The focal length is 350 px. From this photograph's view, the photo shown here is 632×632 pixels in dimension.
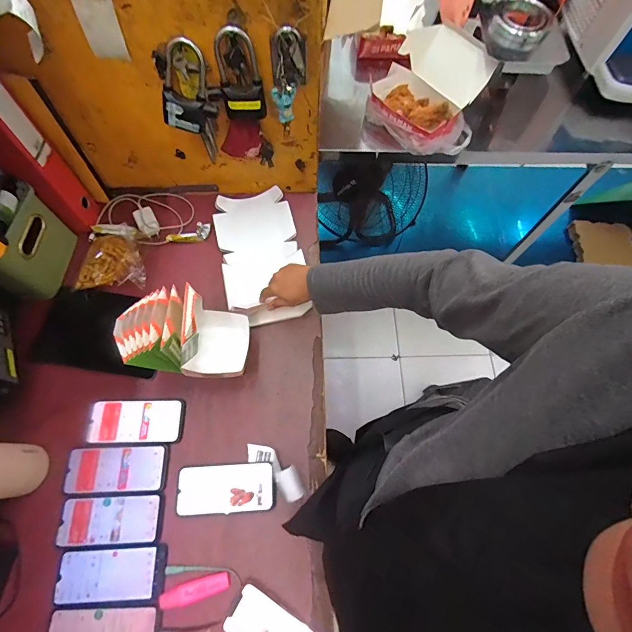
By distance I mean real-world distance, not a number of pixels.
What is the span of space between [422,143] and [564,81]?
0.488m

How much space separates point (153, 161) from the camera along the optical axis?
753 mm

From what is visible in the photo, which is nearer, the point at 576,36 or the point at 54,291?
the point at 54,291

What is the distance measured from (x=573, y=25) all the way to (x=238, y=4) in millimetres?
1014

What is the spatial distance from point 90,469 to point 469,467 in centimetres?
64.5

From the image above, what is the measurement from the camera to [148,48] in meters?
0.549

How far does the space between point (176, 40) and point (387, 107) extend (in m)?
0.471

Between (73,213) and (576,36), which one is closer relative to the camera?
(73,213)

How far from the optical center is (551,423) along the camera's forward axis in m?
0.213

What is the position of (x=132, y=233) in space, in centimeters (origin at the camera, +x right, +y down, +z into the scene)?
(-40.7, -18.2, 78.1)

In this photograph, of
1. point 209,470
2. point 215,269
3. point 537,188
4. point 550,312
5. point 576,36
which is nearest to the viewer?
point 550,312

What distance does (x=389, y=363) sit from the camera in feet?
4.971

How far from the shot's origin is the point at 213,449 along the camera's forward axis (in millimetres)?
638

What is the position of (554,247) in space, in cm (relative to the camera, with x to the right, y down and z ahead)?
(108.7, -31.4, 160.1)

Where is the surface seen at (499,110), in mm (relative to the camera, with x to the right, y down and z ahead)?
(518, -580, 995)

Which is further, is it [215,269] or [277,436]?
[215,269]

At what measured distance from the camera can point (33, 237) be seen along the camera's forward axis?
26.11 inches

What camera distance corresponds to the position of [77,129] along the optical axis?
2.188 ft

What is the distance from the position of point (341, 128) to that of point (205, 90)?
430 millimetres

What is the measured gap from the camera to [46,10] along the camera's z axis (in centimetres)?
50.0

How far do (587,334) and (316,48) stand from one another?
575 millimetres

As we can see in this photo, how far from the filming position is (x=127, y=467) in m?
0.618

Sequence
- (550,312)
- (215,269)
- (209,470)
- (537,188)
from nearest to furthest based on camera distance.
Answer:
1. (550,312)
2. (209,470)
3. (215,269)
4. (537,188)
